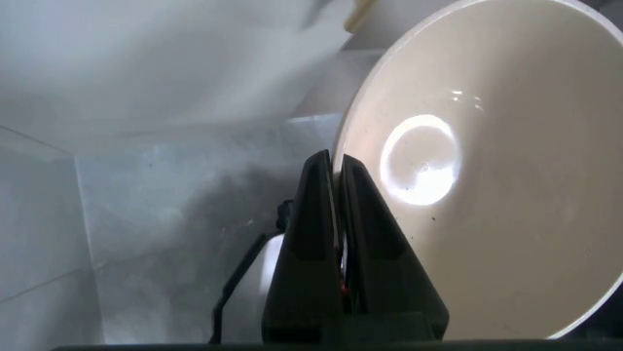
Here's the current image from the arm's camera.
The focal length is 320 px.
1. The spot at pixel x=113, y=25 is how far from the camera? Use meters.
Around 0.240 meters
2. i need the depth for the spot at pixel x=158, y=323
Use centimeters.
Around 69.8 centimeters
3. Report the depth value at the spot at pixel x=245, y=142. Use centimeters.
Around 79.0 centimeters
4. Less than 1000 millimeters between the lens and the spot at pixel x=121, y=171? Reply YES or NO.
YES
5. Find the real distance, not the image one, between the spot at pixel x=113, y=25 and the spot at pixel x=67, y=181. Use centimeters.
Around 49.2 centimeters
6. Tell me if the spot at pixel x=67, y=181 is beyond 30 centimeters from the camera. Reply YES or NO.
YES
